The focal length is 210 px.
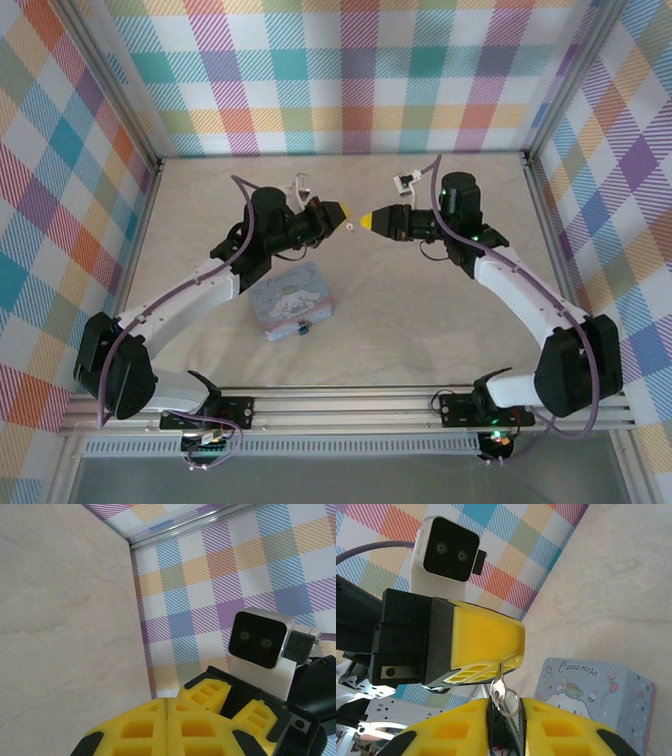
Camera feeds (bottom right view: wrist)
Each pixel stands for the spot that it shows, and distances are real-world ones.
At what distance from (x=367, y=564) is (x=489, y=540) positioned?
1.229 feet

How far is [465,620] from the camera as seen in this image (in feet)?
0.35

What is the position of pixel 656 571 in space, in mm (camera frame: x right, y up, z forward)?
(279, 107, 369)

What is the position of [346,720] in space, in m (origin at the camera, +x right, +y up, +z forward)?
(-0.303, -0.174, 0.399)

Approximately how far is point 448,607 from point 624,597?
40.2 centimetres

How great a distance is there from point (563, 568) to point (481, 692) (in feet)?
1.73

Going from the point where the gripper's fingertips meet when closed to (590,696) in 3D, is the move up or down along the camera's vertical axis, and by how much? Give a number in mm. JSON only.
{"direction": "down", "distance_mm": 60}

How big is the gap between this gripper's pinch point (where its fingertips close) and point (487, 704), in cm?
1.2

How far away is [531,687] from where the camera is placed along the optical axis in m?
0.54

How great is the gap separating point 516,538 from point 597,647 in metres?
0.47

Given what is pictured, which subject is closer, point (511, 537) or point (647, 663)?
point (647, 663)

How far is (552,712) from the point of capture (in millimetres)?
75

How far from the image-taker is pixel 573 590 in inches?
21.77

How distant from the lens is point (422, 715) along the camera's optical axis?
18.28 inches

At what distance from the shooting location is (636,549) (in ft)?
1.39

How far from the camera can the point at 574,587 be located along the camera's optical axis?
552mm

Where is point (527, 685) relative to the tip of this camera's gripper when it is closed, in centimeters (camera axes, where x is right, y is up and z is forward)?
(6.8, -11.5, 46.6)

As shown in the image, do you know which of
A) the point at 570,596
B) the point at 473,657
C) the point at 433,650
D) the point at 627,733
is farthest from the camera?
the point at 570,596

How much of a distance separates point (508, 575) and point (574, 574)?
0.799ft

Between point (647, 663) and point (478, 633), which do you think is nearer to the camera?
point (478, 633)

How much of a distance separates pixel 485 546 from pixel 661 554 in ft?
1.58

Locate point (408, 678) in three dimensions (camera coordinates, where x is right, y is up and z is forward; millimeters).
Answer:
(-68, -35, 150)

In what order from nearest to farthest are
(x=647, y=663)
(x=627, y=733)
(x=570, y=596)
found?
(x=627, y=733) → (x=647, y=663) → (x=570, y=596)

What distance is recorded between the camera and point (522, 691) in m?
0.57

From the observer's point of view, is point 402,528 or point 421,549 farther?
point 402,528

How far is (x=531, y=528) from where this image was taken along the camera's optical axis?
70.0cm

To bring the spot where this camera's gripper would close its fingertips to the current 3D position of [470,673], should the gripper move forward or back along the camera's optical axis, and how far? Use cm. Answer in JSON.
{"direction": "forward", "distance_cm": 3.0}
